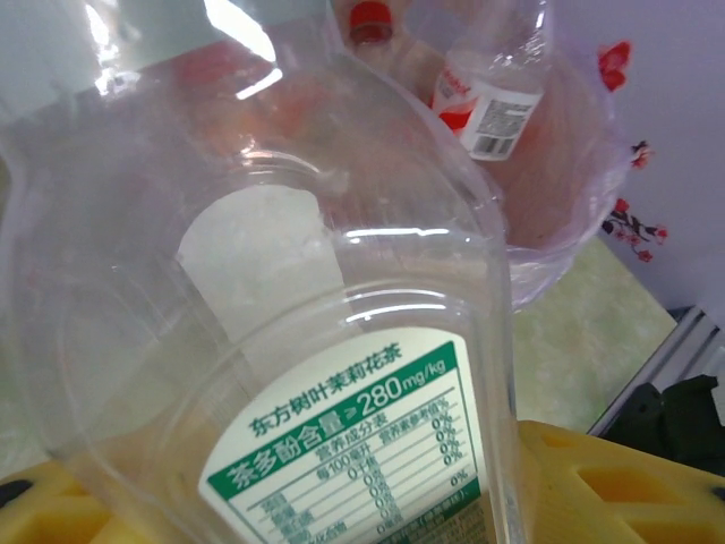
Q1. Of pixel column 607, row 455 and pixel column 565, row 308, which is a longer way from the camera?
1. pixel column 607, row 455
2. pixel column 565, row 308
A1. 2

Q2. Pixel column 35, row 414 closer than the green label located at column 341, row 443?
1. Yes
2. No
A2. 2

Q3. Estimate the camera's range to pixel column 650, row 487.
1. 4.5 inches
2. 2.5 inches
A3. 2

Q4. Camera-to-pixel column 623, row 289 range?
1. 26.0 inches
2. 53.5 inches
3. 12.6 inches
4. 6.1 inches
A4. 1

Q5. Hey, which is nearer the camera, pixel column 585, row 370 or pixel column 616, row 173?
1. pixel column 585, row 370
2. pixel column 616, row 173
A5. 2

